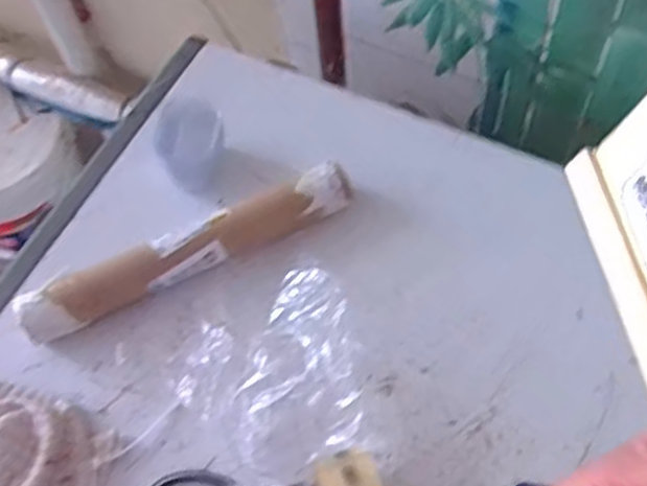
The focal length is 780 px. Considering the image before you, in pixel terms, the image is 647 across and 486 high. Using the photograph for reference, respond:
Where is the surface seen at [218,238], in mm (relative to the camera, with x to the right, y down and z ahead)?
(-96, -4, 737)

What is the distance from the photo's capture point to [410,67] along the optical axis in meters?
0.979

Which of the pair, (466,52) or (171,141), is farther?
(466,52)

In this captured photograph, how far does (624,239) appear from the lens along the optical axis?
1.340 ft

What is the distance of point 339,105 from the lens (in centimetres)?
87.5

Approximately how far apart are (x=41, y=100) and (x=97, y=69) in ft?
0.376

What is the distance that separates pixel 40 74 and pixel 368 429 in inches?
36.52

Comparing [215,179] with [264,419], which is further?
[215,179]

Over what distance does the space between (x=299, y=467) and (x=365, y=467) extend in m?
0.099

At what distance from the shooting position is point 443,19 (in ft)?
2.888

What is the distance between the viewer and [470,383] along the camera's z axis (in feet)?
2.292

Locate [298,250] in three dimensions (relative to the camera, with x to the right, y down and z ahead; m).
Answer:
(-0.024, 0.007, 0.755)

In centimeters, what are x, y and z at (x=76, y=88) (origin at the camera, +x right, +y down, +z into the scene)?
(-40.0, -25.2, 131.4)

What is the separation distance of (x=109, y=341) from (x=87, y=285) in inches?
2.16

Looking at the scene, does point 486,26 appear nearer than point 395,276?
No

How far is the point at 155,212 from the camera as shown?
0.794 metres

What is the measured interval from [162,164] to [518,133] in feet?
1.447

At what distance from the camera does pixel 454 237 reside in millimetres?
782

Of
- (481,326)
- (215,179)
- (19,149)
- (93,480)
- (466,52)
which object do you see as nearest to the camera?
(93,480)

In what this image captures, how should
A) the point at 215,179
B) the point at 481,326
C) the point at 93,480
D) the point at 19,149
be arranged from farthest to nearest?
the point at 19,149 > the point at 215,179 > the point at 481,326 > the point at 93,480

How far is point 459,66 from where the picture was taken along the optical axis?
93.5cm

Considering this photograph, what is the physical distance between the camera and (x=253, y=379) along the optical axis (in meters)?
0.671

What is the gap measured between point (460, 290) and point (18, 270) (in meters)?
0.417
